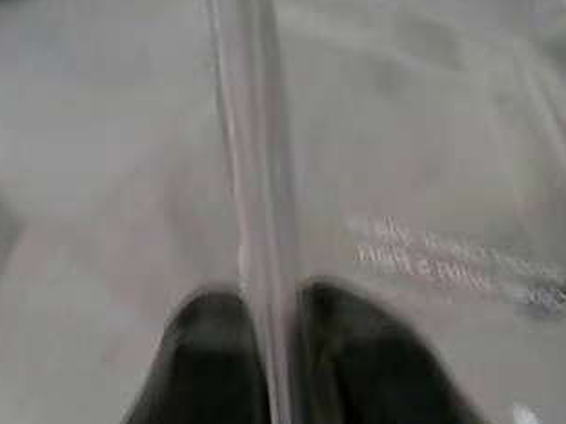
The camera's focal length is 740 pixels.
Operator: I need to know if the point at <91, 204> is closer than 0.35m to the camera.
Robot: No.
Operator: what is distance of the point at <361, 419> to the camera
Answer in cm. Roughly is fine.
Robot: 7cm.
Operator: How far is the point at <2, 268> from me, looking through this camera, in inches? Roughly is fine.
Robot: 27in.
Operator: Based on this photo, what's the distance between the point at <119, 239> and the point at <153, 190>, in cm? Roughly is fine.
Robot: 6cm.
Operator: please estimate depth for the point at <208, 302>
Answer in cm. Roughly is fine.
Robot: 9cm.
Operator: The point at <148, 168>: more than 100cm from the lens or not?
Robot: No.
